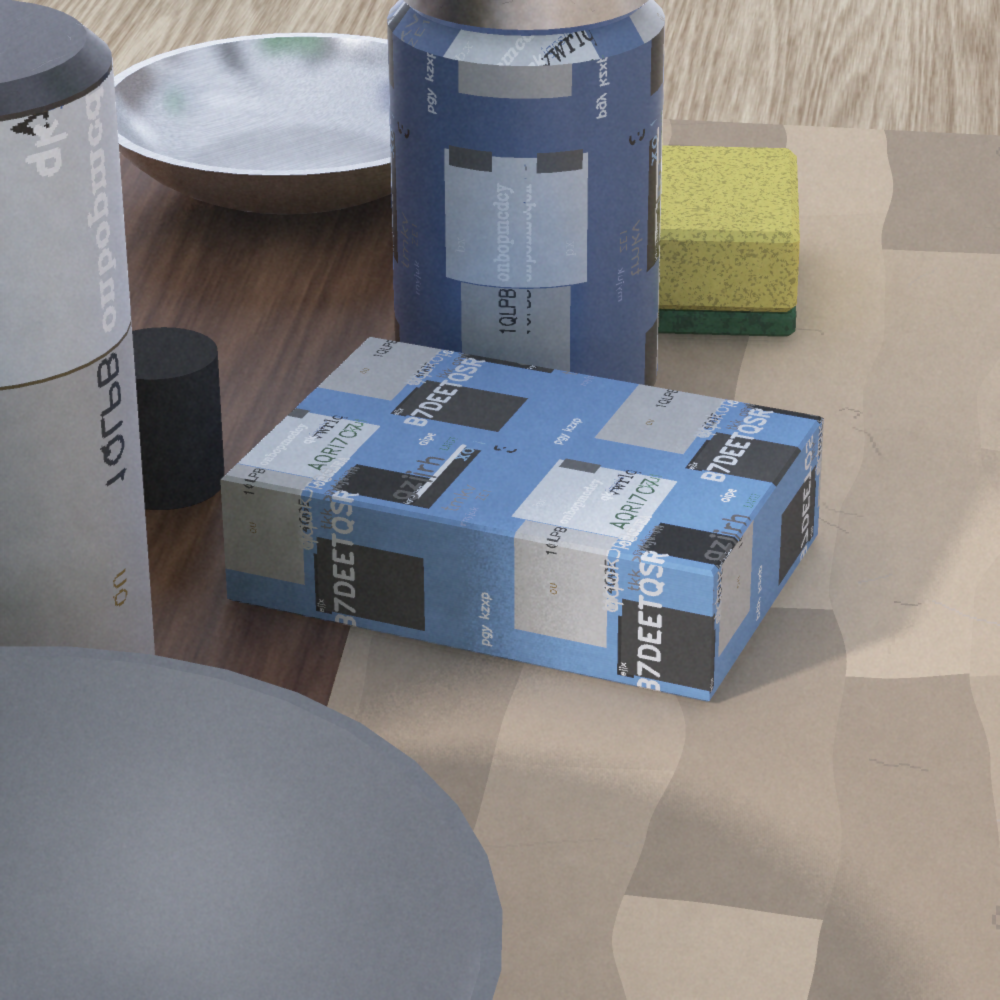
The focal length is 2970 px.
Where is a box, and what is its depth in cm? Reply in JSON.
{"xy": [527, 514], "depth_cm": 57.3}
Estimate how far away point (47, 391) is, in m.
0.509
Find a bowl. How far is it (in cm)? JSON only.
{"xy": [263, 121], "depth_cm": 82.2}
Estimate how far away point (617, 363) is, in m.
0.655
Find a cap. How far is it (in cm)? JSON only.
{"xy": [178, 416], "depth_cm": 62.6}
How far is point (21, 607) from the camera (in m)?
0.526
